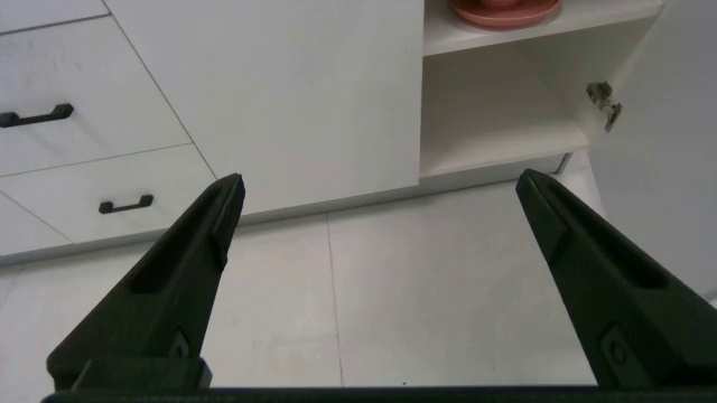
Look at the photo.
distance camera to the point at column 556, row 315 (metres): 0.702
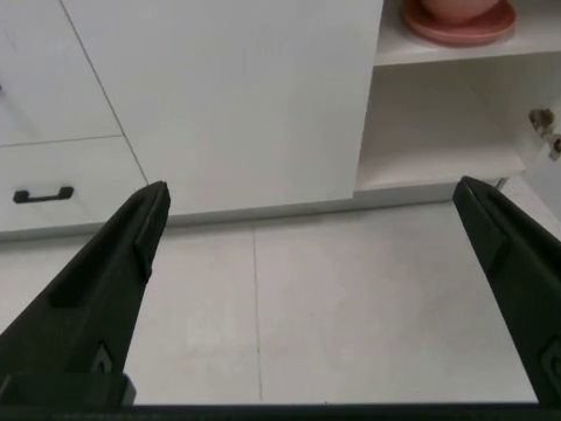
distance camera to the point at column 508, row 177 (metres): 0.846
